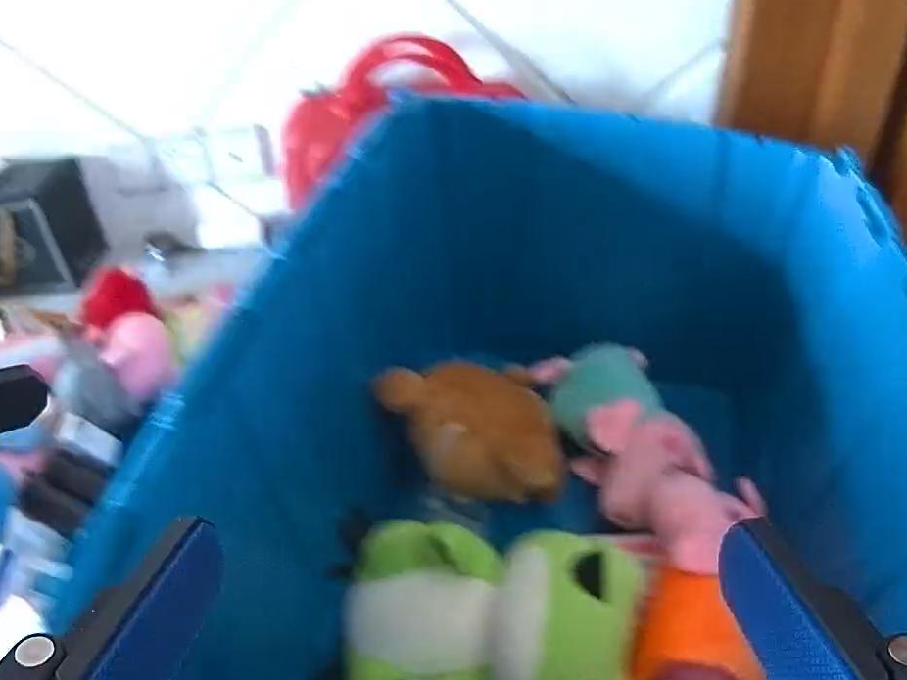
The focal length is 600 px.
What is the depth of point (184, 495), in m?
0.227
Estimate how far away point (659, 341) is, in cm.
55.5
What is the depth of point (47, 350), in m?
0.470
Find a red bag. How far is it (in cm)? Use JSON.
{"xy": [317, 139], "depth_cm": 58.3}
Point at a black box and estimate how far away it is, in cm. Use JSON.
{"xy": [34, 226], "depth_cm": 57.4}
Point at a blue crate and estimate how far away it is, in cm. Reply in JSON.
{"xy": [250, 461], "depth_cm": 27.8}
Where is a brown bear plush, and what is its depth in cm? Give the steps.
Location: (475, 431)
Endpoints: (461, 362), (478, 501)
Span in pixels = √((478 − 461)² + (501 − 362)²) = 140 px
True span ≈ 10.2 cm
Depth = focal length × true span ÷ span in pixels = 600 × 10.2 ÷ 140 = 43.7 cm
